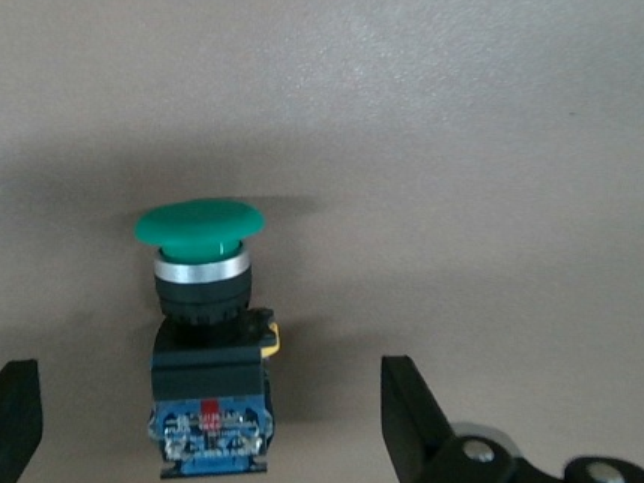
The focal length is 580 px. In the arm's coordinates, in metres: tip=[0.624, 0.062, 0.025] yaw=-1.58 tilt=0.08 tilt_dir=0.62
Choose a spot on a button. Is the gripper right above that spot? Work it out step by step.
Button: pixel (204, 344)
Going straight down, the gripper lands at: (211, 368)
Gap right in the image ~ -0.003 m
Gap up in the image ~ 0.005 m
Image right, in the arm's axes = (cos(yaw), sin(yaw)) = (cos(-1.58), sin(-1.58)) = (-0.009, -1.000)
Image up, in the arm's axes = (-sin(yaw), cos(yaw)) = (1.000, -0.009)
Move = gap right * image right + gap up * image up = -0.003 * (-0.009, -1.000) + 0.005 * (1.000, -0.009) = (0.005, 0.003) m
Target = tip + move = (0.624, 0.062) + (0.005, 0.003) = (0.629, 0.065) m
Distance to move = sqrt(0.005**2 + 0.003**2) = 0.006 m
Lined up (within 0.02 m)? 0.006 < 0.02, so yes
